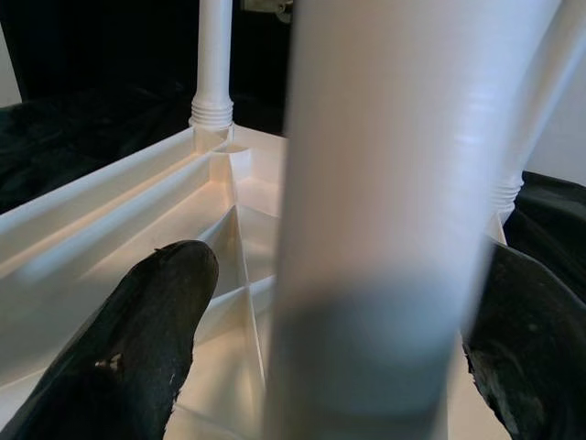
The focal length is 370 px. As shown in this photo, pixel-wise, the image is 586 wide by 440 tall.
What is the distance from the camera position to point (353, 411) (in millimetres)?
67

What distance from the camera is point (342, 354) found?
0.216 feet

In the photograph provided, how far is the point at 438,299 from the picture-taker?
6.8cm

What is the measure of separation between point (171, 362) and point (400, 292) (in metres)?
0.05

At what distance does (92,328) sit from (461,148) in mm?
70

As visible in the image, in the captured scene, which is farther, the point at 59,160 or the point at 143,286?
the point at 59,160

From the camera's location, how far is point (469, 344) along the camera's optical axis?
74mm

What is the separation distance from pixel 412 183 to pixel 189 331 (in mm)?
58

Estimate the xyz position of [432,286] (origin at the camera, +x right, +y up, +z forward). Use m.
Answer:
(0.025, -0.013, 0.067)

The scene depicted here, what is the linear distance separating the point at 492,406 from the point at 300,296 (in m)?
0.04

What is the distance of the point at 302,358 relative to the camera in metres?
0.07

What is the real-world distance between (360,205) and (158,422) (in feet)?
0.18

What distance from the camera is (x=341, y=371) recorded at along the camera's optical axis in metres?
0.07

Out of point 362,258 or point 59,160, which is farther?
point 59,160

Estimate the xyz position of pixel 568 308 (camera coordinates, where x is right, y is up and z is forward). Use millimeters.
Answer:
(46, -16, 62)

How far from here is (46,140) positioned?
1.583 ft

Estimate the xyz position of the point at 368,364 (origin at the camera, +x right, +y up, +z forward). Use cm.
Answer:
(1.3, -2.6, 6.5)

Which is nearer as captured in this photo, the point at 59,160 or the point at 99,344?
the point at 99,344

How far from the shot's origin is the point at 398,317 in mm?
65

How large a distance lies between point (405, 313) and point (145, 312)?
48 mm

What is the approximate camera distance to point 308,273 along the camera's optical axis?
68mm
